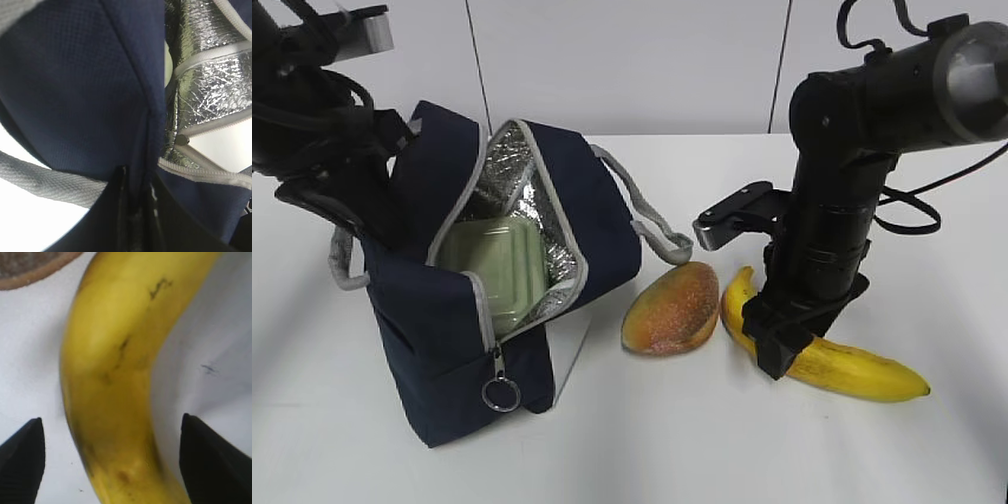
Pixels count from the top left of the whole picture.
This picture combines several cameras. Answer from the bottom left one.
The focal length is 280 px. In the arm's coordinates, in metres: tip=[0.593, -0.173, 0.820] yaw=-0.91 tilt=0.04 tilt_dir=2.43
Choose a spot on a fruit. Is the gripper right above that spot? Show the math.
Fruit: pixel (118, 394)
Where the gripper would land: (111, 436)
Gap right in the picture ≈ 0.003 m
Gap up in the picture ≈ 0.030 m
Picture right, in the arm's axes = (cos(yaw), sin(yaw)) = (cos(-0.91), sin(-0.91)) = (0.614, -0.790)
Picture up, in the arm's axes = (-sin(yaw), cos(yaw)) = (0.790, 0.614)
Move = gap right × picture right + gap up × picture up = 0.003 × (0.614, -0.790) + 0.030 × (0.790, 0.614) = (0.026, 0.016) m
New position = tip + move = (0.593, -0.173) + (0.026, 0.016) = (0.619, -0.157) m
Distance to move = √(0.026² + 0.016²) = 0.031 m
Lined up (within 0.02 m)? 0.031 ≥ 0.02, so no
